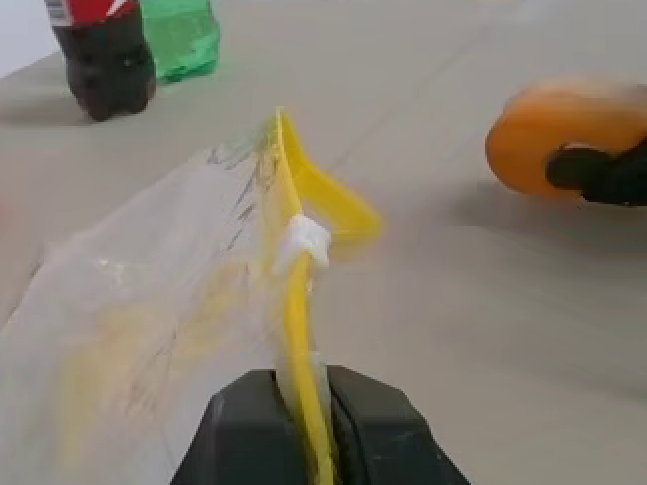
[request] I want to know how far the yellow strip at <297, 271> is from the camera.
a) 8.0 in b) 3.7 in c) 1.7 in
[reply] b
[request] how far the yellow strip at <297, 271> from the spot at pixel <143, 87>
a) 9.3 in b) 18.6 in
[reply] b
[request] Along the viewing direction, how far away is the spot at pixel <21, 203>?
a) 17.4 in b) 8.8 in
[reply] a
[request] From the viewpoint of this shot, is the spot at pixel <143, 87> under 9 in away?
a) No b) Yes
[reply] a
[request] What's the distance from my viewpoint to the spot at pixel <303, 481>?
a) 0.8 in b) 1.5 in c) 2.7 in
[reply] c
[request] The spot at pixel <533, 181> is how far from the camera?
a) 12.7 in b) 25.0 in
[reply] a
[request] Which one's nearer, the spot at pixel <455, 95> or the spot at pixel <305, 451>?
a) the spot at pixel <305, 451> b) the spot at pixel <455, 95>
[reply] a
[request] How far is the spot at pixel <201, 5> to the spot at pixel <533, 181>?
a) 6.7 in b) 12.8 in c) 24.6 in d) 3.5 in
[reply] b
